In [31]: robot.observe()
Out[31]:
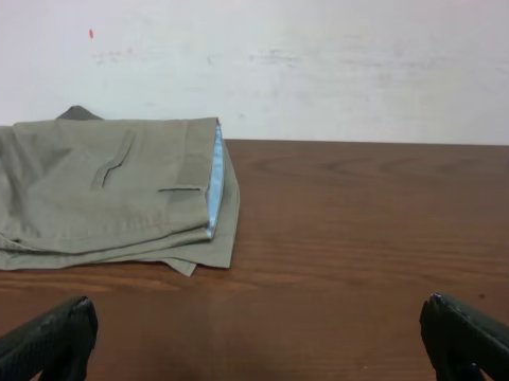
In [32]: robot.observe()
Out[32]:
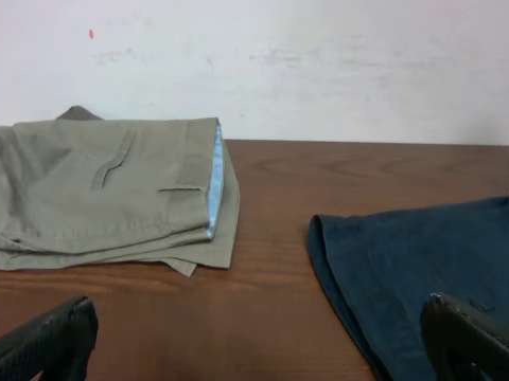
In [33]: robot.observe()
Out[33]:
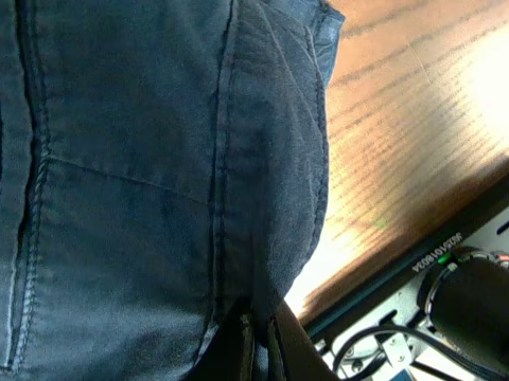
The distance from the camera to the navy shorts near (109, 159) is 5.9 in.
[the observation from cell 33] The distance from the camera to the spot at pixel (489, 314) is 8.0 in.
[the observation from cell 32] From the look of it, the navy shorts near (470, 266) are 13.3 in from the camera.
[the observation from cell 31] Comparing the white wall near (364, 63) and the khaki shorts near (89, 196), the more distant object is the white wall.
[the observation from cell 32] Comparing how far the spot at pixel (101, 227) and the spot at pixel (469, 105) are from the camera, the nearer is the spot at pixel (101, 227).
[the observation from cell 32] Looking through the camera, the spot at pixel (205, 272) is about 13.2 in away.
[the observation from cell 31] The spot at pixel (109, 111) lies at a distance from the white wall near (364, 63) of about 16.5 in.
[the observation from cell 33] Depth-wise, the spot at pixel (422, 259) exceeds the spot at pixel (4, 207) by 3.8 in.
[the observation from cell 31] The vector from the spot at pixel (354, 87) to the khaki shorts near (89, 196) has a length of 17.3 in.
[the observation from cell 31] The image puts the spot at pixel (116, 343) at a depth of 10.5 in.
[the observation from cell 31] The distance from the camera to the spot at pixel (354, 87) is 22.5 in.
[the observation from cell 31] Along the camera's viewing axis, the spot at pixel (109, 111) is 22.2 in out.
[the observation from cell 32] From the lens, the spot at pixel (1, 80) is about 20.9 in away.
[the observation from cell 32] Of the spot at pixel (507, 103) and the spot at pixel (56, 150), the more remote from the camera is the spot at pixel (507, 103).
